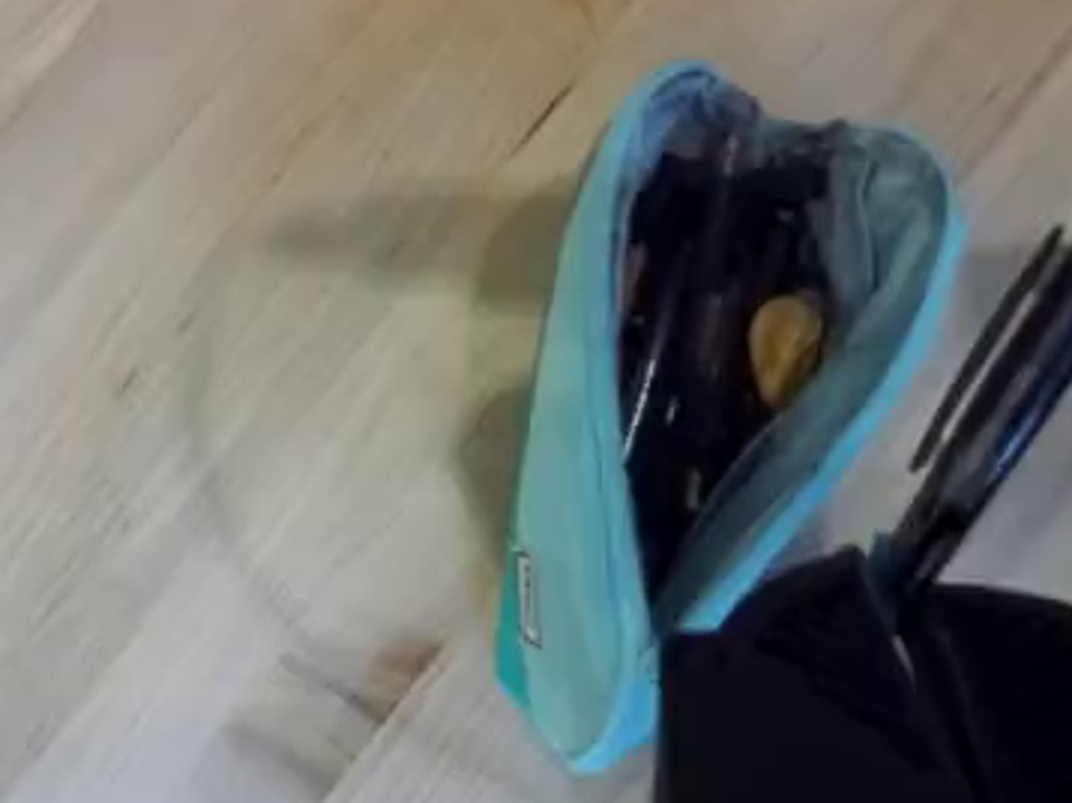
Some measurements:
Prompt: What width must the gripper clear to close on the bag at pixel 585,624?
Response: Around 10.0 centimeters, I'd say.

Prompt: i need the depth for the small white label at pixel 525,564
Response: 37.3 centimeters from the camera.

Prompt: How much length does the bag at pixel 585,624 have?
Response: I'd put the bag at pixel 585,624 at 22.5 centimeters.

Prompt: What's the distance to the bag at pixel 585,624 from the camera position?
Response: Roughly 33.7 centimeters.

